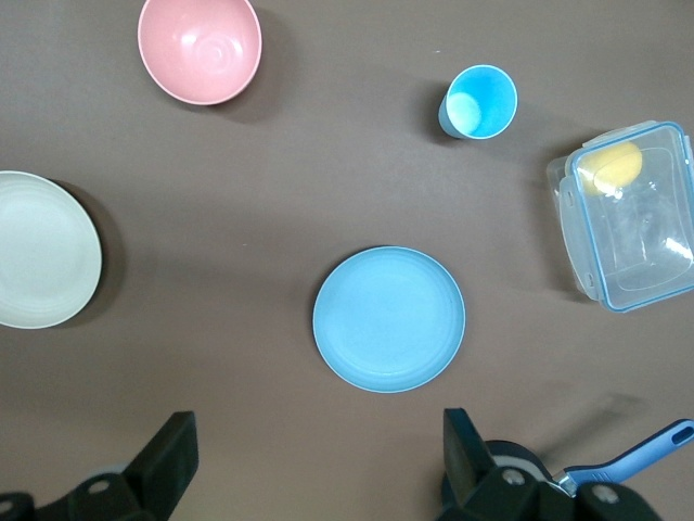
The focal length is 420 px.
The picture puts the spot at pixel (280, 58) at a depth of 20.0 inches.
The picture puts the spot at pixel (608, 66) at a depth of 20.2 inches.
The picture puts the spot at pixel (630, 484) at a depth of 24.1 inches.
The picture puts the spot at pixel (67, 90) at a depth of 20.0 inches.
